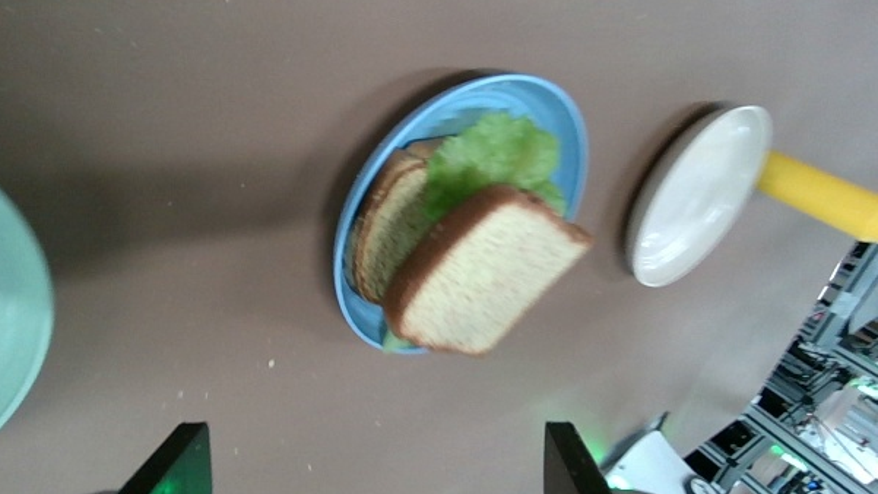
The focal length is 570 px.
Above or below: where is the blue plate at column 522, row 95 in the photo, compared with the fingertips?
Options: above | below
above

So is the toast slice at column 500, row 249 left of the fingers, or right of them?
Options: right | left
right

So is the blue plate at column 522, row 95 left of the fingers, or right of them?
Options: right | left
right

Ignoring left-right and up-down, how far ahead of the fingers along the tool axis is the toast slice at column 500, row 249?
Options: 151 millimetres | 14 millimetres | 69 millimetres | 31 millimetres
151 millimetres

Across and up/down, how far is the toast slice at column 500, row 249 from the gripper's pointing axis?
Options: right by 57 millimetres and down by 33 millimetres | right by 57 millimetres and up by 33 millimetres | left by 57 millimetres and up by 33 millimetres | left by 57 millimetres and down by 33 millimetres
right by 57 millimetres and up by 33 millimetres

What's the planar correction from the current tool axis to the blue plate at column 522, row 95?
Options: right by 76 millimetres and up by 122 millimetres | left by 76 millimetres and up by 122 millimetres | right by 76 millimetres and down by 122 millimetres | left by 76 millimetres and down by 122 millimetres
right by 76 millimetres and up by 122 millimetres

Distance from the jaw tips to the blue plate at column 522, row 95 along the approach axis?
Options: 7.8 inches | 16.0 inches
7.8 inches

